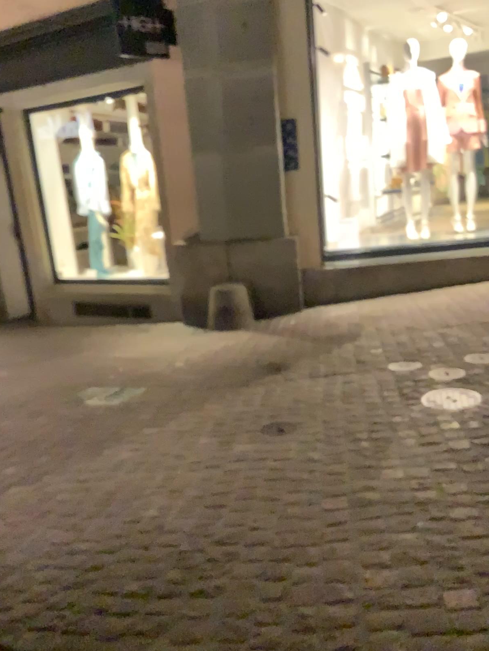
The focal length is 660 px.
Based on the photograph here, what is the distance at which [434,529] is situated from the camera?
225 centimetres

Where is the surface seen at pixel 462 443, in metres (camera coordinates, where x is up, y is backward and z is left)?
(-0.53, -2.91, -0.97)

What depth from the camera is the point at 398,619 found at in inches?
71.5

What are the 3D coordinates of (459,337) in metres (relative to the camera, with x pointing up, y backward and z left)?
(-0.08, -4.54, -1.49)

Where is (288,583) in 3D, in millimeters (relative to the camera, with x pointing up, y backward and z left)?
(-818, -2062, -140)

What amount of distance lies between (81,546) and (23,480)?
88 cm

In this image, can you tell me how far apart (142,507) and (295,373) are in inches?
71.8

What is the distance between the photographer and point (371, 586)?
1.98 metres

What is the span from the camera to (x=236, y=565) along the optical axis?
2212 mm

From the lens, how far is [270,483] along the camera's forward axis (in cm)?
281

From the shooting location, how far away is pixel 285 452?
3.11 meters

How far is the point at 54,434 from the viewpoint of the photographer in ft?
12.6

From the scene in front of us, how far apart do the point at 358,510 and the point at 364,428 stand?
0.83m

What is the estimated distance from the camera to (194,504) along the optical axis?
8.90 feet

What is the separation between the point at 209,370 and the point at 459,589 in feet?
9.85

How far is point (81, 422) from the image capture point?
4010mm
